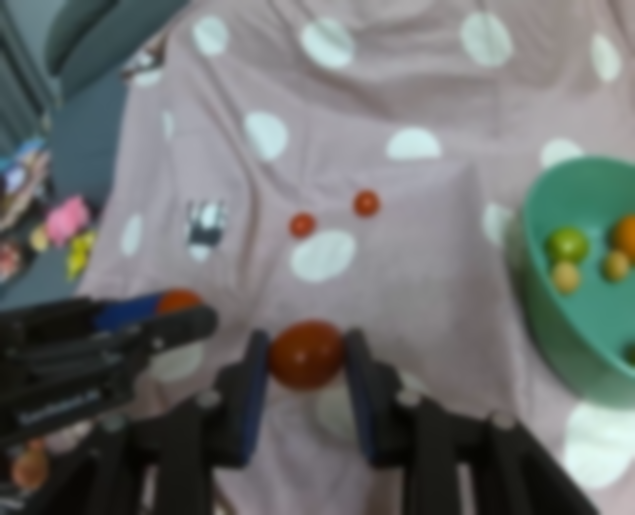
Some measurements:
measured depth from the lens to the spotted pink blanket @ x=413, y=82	337 mm
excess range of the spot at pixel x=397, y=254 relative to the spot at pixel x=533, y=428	149 mm
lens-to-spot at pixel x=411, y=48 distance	313 mm
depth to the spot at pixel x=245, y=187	371 mm
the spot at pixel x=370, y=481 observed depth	160 mm
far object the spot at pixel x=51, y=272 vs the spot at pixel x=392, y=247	the spot at pixel x=51, y=272
